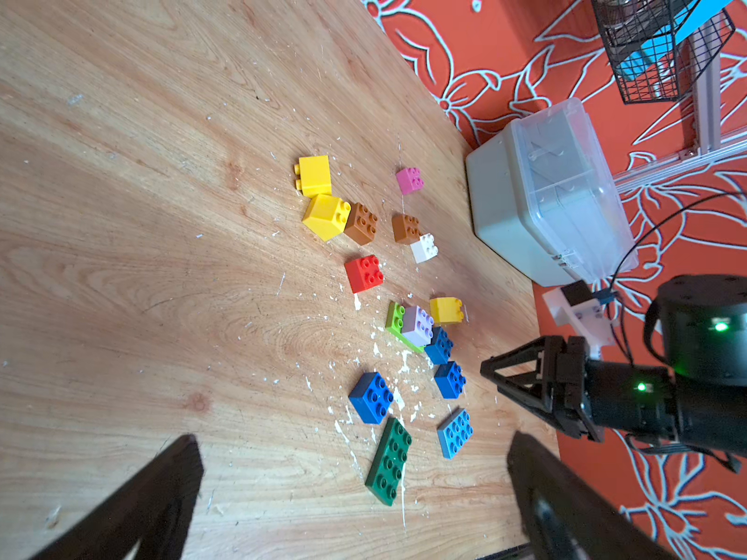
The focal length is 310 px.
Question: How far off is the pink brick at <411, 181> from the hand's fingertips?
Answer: 40.3 cm

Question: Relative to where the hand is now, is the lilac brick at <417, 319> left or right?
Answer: right

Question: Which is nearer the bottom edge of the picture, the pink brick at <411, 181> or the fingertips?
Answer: the fingertips

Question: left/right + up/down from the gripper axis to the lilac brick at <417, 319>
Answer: right 7.6 cm, down 12.1 cm

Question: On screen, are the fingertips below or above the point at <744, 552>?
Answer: above

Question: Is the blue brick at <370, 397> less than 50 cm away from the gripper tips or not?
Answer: yes

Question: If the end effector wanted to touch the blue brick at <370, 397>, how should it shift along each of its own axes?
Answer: right 1.7 cm, down 13.9 cm, forward 14.5 cm

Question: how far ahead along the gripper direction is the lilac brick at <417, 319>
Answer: 23.5 cm

